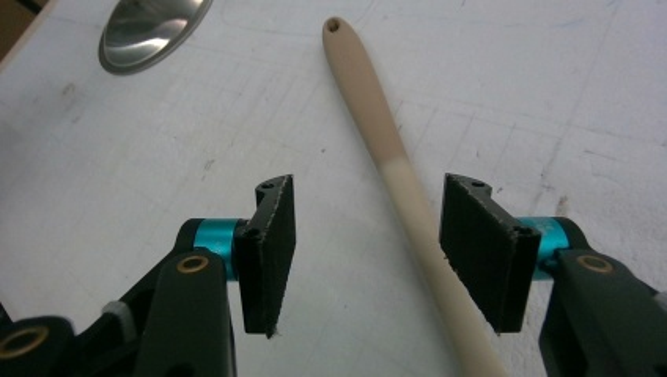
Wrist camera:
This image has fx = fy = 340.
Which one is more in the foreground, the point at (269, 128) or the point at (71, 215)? the point at (269, 128)
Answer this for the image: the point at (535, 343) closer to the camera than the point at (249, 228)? nope
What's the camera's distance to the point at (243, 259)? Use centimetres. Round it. ~7 centimetres
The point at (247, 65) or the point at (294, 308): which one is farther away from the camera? the point at (247, 65)
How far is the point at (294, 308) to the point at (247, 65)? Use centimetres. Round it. ~18 centimetres
